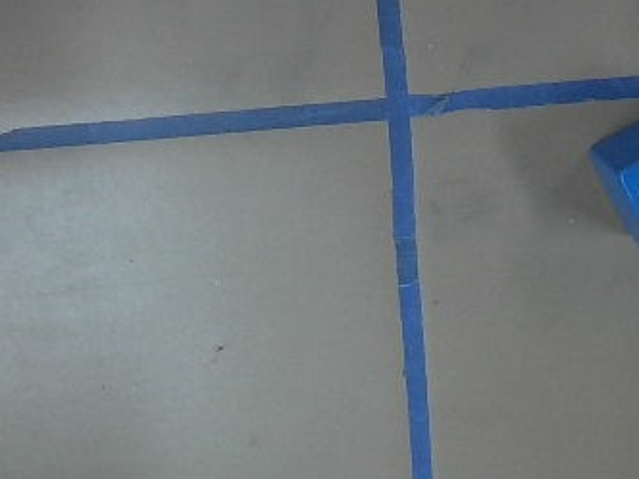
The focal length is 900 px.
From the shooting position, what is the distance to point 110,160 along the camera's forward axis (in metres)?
0.41

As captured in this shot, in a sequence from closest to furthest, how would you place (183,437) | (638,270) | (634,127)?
(634,127) → (638,270) → (183,437)

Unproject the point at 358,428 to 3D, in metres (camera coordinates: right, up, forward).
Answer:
(0.020, -0.093, 0.445)

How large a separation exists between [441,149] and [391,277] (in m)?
0.07

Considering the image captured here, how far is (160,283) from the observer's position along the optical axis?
16.80 inches

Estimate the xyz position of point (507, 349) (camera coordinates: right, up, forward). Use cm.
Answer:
(9.0, -5.3, 42.9)

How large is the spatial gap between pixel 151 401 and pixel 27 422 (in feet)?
0.21

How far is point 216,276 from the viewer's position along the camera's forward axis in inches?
16.71

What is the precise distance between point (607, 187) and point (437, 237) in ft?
0.26

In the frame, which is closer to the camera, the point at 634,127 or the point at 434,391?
the point at 634,127

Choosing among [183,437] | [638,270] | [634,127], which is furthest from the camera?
[183,437]

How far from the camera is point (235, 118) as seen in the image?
402 mm

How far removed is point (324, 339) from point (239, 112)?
116 mm

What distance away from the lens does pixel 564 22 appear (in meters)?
0.38

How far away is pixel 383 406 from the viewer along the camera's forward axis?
44.1 centimetres

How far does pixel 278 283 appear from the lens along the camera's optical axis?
16.70 inches

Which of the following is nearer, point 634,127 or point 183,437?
point 634,127

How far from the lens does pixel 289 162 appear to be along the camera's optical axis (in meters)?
0.41

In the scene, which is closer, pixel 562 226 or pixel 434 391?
pixel 562 226

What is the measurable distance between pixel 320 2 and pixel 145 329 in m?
0.17

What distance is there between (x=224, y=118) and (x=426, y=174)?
95 millimetres

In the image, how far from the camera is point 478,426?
0.44 metres

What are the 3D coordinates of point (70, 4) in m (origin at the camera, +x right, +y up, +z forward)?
(-0.108, 0.102, 0.390)
